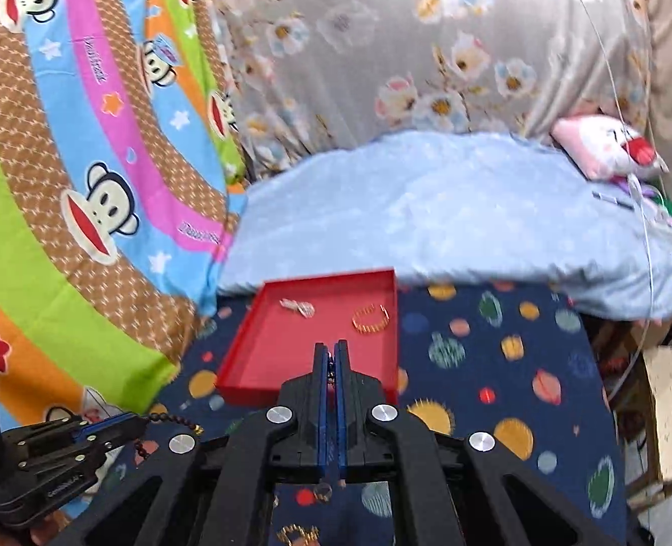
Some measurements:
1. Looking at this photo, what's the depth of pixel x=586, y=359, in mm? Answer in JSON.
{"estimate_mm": 320}
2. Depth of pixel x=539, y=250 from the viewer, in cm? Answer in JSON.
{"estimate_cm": 49.2}
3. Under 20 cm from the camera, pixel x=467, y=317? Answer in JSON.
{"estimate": false}
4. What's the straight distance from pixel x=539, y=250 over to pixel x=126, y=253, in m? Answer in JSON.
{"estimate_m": 0.812}
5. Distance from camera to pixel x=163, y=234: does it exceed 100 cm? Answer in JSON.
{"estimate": false}
